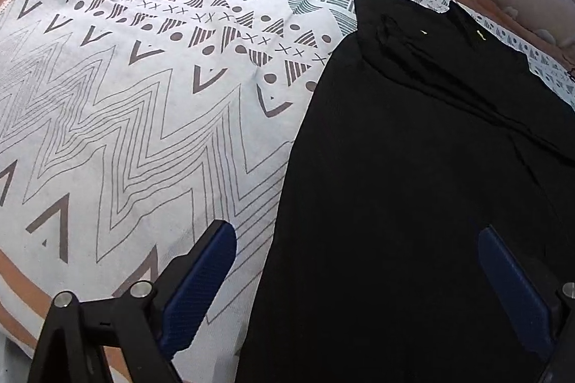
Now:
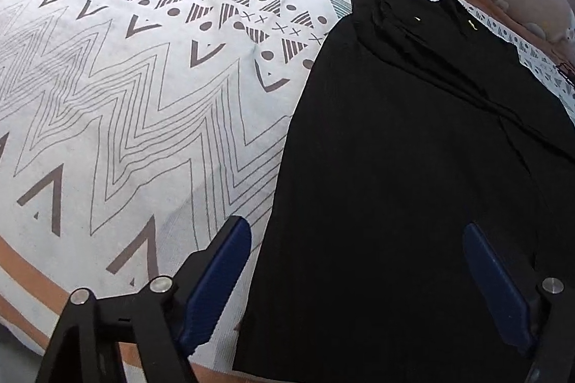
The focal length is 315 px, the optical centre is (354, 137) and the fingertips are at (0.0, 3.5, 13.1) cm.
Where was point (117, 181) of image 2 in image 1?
[121, 210]
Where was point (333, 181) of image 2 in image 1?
[335, 207]
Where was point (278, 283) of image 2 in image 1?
[278, 309]
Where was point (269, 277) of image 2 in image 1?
[270, 302]
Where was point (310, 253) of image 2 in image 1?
[310, 279]
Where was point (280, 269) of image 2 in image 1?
[280, 294]
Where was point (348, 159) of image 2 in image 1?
[351, 183]
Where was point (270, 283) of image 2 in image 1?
[271, 308]
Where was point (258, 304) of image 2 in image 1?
[258, 330]
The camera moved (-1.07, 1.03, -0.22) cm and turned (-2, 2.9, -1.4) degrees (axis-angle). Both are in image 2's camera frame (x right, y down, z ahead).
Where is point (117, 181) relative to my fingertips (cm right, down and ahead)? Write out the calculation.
Match in image 1: (121, 210)
Lens distortion: too large to triangulate
Estimated depth ≈ 14.9 cm
Right of the camera ≈ -14.3 cm
Down from the camera ≈ 2.6 cm
Offset = (right, down, depth) - fingertips = (-14.3, 2.6, 14.9) - (0.0, 3.5, 13.1) = (-14.3, -0.9, 1.8) cm
If I closed now, would that point be between the fingertips? no
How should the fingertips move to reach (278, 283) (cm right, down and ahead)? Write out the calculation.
Match in image 1: (278, 309)
Lens distortion: too large to triangulate
Estimated depth ≈ 15.4 cm
Right of the camera ≈ -4.1 cm
Down from the camera ≈ 7.9 cm
Offset = (right, down, depth) - fingertips = (-4.1, 7.9, 15.4) - (0.0, 3.5, 13.1) = (-4.1, 4.4, 2.3) cm
If I closed now, would that point be between the fingertips? no
